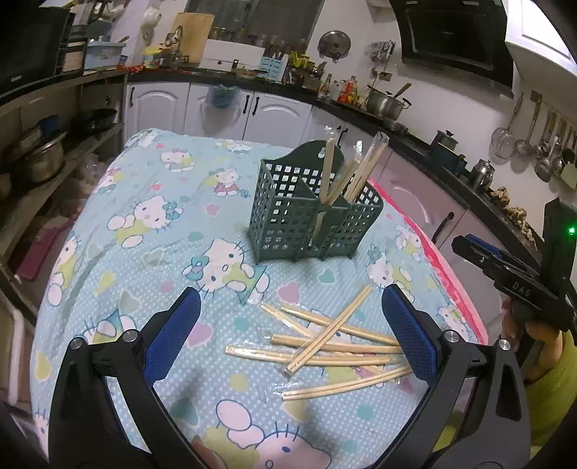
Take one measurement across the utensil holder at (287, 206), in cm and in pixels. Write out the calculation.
Real span ≈ 17.5 cm
Edges: (310, 142), (318, 258)
Apparent span = √((318 - 310)² + (258 - 142)²) = 116 px
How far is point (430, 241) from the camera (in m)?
0.526
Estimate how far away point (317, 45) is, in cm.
146.4
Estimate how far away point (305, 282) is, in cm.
30.0
